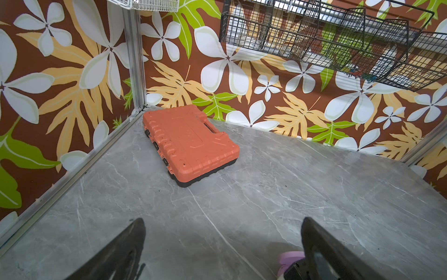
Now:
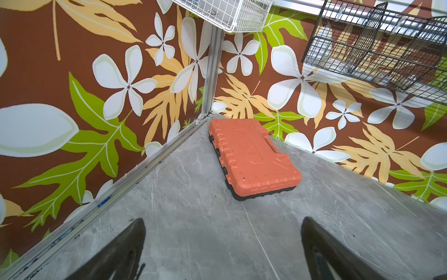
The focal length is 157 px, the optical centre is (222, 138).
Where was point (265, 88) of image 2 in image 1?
[197, 72]
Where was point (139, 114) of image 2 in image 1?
[35, 121]
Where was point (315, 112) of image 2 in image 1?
[245, 89]
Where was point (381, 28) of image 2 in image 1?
[279, 6]
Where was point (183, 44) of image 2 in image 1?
[83, 28]
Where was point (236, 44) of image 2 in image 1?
[156, 28]
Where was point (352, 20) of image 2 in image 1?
[256, 0]
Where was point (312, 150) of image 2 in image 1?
[250, 124]
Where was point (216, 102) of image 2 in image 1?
[149, 94]
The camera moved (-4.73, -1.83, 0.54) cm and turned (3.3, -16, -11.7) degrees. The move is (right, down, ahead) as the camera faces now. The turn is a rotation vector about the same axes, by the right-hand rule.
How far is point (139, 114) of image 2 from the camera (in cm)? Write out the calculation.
Same point in image 1: (35, 121)
Lens distortion: small
Without the rotation = (35, 121) rotated by (-3.3, 16, 11.7) degrees = (121, 108)
Parallax in x = 121 − 139 = -18 px
Pixels from centre = 121 − 222 = -101 px
Depth = (focal length × move right − pixels from centre × move ahead) / parallax = (157 × (-4.73) − (-101) × 0.54) / (-18) = (-742.61 − (-54.54)) / (-18) = -688.07 / (-18) = 38.2 cm
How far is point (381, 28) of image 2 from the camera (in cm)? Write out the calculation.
Same point in image 1: (279, 6)
Lens distortion: small, but non-square pixels can throw off triangulation
Depth ≈ 38.6 cm
